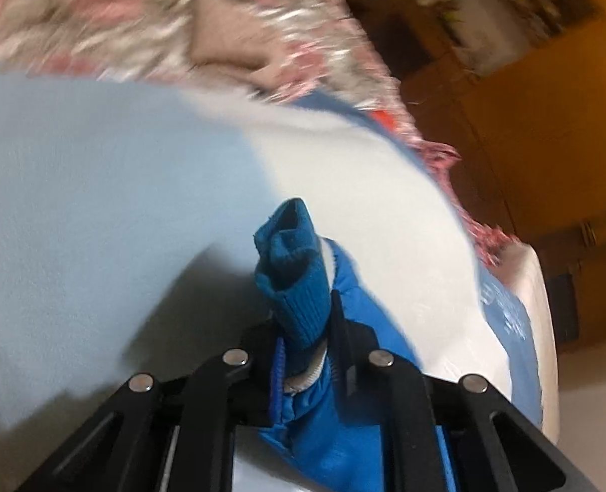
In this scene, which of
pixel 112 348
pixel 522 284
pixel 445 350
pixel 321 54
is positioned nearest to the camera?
pixel 112 348

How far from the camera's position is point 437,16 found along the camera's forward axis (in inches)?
68.53

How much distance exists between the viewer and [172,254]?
15.5 centimetres

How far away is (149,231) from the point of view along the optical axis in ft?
0.494

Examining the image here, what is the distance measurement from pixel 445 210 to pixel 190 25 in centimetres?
74.6

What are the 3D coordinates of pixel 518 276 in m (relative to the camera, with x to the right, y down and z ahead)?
(0.604, 0.096, 0.708)

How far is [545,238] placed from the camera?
1.554m

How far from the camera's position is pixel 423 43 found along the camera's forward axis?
170.9 centimetres

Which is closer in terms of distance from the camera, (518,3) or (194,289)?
(194,289)

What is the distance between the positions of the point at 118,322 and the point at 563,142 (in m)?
2.154

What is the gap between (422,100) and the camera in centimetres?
186.5

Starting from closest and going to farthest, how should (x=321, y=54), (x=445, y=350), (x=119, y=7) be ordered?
1. (x=445, y=350)
2. (x=119, y=7)
3. (x=321, y=54)

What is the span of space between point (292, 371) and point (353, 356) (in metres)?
0.030

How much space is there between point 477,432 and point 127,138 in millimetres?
204

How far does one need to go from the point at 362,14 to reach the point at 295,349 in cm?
260.4

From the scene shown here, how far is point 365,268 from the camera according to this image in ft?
0.836

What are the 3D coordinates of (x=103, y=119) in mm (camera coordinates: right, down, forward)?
(-122, -74, 145)

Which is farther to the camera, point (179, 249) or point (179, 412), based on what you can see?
point (179, 249)

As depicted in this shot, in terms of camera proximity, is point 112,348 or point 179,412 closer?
point 179,412

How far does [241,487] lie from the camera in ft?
0.441

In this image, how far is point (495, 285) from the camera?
1.556 feet

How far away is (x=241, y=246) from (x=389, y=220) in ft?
0.576

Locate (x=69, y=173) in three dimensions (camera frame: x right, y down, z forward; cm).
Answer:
(-12.5, -3.6, 12.6)
